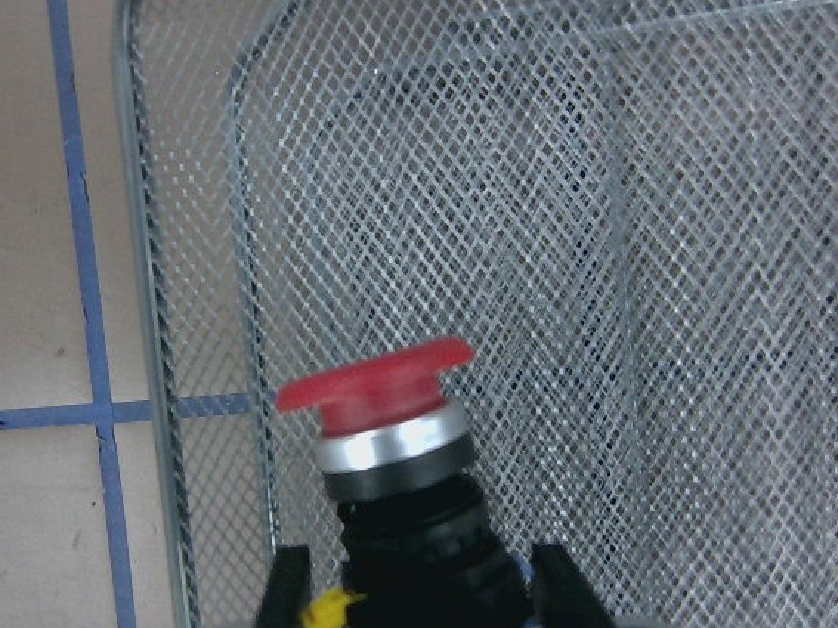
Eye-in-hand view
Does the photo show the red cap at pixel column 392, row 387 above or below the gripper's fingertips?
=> above
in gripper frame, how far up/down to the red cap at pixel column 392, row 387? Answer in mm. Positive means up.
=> 42
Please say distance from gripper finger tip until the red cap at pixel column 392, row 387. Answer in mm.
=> 48
